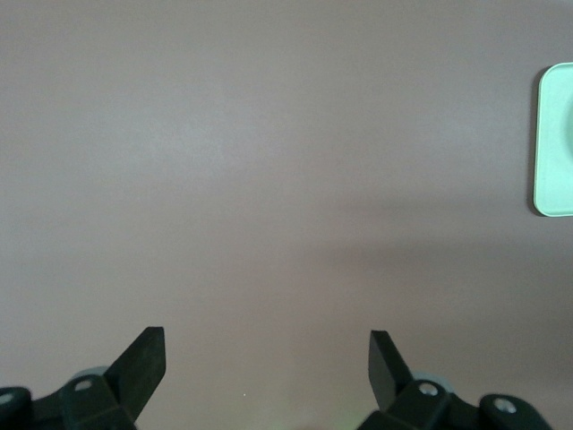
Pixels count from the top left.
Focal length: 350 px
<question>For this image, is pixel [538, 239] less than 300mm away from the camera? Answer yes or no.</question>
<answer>No.</answer>
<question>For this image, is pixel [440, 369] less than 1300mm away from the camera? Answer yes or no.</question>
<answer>Yes.</answer>
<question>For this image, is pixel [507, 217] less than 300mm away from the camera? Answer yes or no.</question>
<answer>No.</answer>
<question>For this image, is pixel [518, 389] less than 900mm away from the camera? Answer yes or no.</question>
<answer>Yes.</answer>
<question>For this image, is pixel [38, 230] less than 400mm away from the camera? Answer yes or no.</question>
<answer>No.</answer>
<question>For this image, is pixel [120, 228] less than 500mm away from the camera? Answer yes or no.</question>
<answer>No.</answer>
